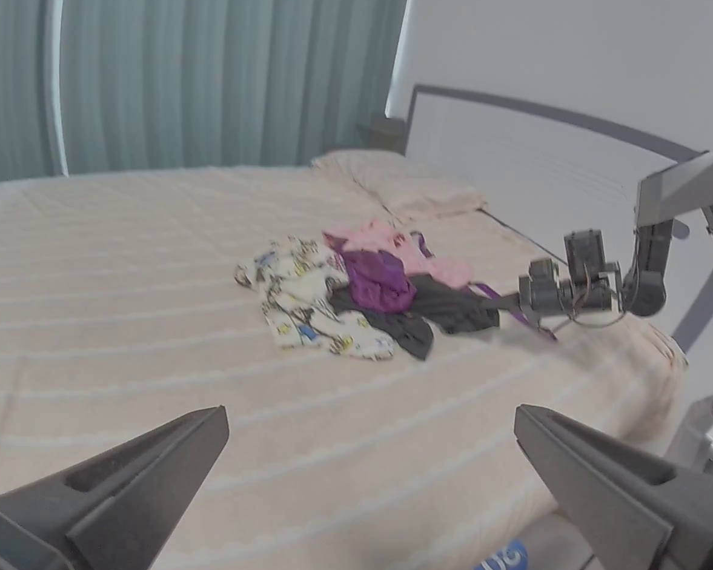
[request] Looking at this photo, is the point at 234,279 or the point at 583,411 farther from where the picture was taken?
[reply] point at 234,279
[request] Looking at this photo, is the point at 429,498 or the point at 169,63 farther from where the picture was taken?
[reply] point at 169,63
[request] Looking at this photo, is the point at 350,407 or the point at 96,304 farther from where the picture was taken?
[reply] point at 96,304
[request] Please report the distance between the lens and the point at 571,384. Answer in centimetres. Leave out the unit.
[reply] 47.7
